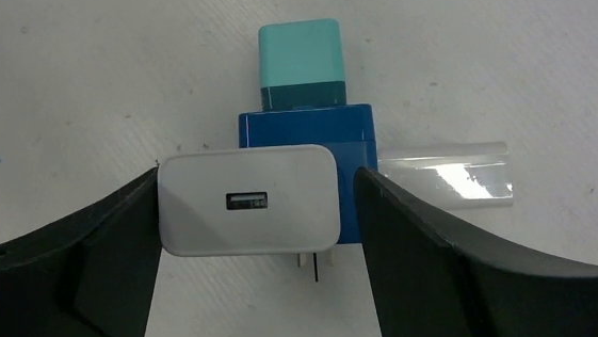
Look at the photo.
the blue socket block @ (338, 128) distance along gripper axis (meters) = 0.03
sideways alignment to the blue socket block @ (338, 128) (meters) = right by 0.03
